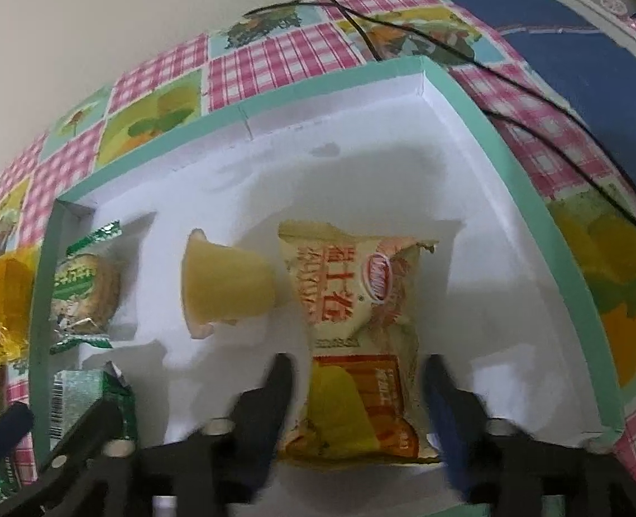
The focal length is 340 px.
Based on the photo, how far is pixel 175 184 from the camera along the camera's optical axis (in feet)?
0.698

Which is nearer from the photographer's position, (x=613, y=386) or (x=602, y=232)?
(x=613, y=386)

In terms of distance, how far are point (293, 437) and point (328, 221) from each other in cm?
10.6

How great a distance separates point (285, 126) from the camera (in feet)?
0.688

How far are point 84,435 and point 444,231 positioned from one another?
0.585 feet

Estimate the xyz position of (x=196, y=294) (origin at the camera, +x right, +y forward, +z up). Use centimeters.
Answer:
(-4.8, 13.0, -1.4)

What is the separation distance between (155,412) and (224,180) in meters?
0.138

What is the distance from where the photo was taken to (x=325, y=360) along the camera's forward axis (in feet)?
0.339

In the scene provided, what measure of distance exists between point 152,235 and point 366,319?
154 millimetres

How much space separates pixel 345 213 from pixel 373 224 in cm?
1.6

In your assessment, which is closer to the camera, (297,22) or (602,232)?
(602,232)

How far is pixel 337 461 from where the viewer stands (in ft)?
0.327

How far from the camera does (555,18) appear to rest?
246 millimetres

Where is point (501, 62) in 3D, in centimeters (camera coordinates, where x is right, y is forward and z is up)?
(13.9, 21.0, 15.7)

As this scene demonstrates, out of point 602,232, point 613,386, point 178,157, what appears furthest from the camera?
point 178,157

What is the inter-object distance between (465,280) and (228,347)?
0.115 metres

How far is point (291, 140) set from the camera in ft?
0.676

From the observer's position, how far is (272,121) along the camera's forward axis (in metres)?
0.207

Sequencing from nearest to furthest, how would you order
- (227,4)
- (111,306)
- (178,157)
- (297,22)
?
1. (111,306)
2. (178,157)
3. (297,22)
4. (227,4)

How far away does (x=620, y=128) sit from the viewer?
0.166 meters

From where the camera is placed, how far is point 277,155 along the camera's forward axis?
20.3 centimetres

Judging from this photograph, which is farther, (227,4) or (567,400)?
(227,4)

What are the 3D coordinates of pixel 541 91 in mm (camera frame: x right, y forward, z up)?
(160, 192, 126)
